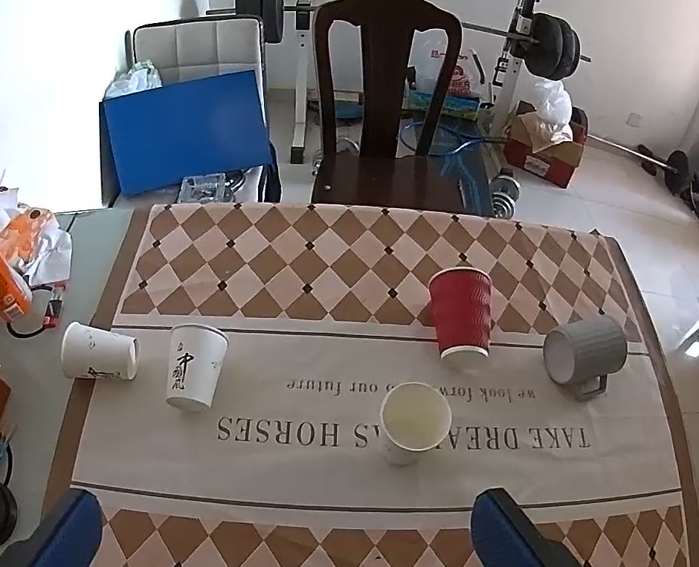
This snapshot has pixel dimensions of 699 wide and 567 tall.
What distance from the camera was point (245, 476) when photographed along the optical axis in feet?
1.525

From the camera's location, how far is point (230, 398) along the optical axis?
0.525 meters

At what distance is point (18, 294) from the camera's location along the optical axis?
1.768 feet

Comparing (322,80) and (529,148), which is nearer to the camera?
(322,80)

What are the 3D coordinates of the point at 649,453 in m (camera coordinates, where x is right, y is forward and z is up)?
(0.449, 0.527, -0.219)

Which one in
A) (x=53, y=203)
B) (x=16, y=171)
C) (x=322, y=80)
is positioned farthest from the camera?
(x=322, y=80)

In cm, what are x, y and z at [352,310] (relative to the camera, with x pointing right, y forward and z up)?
(0.4, 62.5, -3.7)

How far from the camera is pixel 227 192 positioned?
3.935 ft

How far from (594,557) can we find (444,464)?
241 mm

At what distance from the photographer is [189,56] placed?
4.000 feet

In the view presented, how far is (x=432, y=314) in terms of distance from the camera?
0.636 m

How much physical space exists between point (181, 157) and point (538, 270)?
0.955 m

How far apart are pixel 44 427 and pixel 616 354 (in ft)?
2.504

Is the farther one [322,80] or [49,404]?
[322,80]

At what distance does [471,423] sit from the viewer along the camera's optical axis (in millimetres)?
535

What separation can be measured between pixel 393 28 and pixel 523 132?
1.199 m

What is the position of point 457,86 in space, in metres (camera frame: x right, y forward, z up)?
(0.527, 1.978, 0.935)

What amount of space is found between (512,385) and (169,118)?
1.075 m

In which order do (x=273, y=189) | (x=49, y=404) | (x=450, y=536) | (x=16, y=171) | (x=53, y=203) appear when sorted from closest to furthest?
(x=450, y=536) → (x=49, y=404) → (x=16, y=171) → (x=53, y=203) → (x=273, y=189)

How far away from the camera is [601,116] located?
245.8 centimetres

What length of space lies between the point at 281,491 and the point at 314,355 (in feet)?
0.592

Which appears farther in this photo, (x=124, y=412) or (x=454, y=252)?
(x=454, y=252)

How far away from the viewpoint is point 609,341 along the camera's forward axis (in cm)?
54.3
